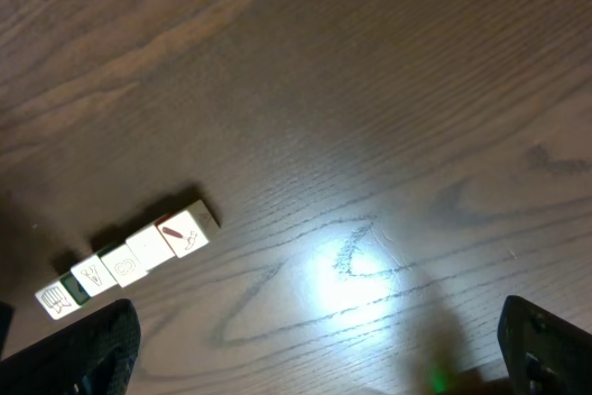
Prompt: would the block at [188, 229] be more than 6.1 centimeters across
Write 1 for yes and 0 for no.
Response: 0

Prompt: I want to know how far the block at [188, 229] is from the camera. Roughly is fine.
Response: 27 centimeters.

